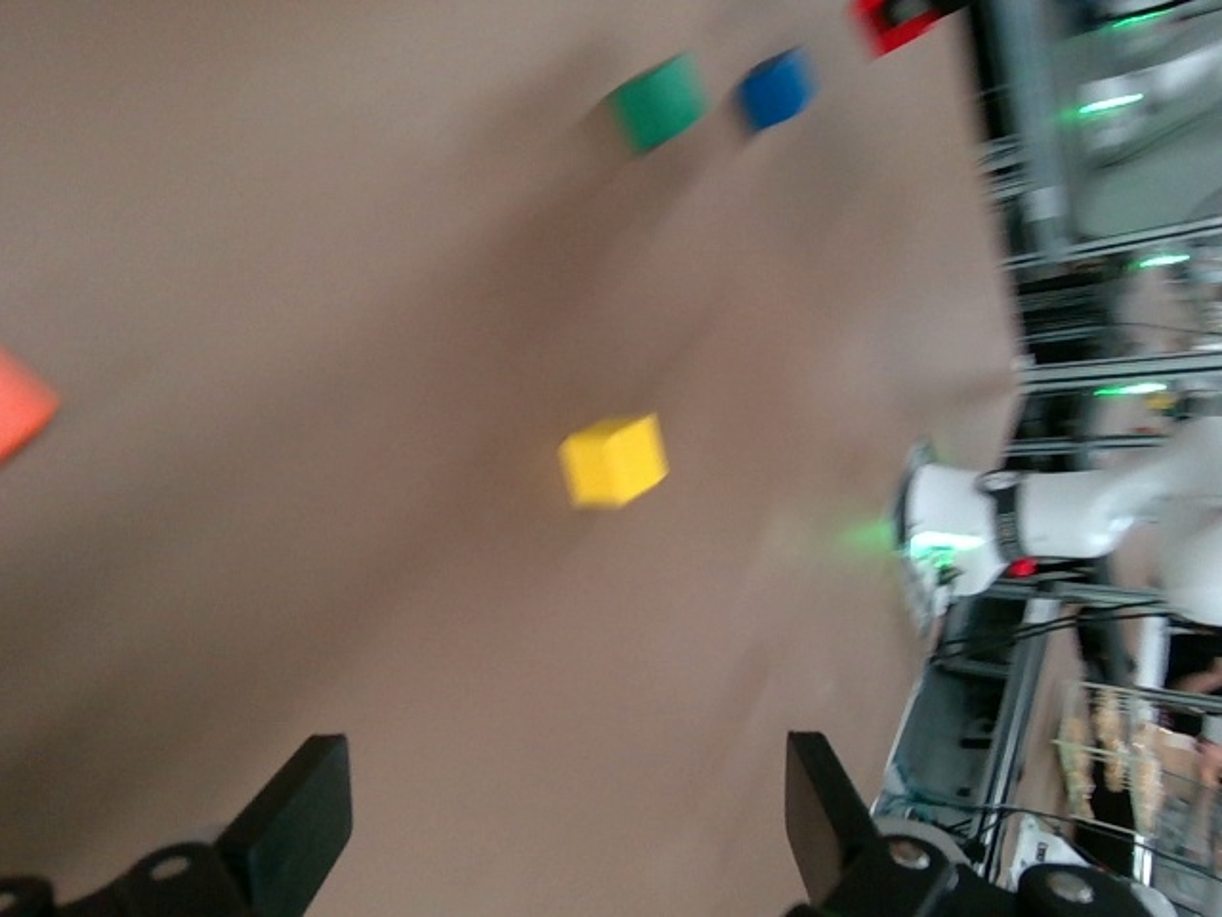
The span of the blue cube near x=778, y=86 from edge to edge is 7.5cm.
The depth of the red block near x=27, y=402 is 29.0cm.
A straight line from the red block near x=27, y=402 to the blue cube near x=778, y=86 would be 67.8cm long.
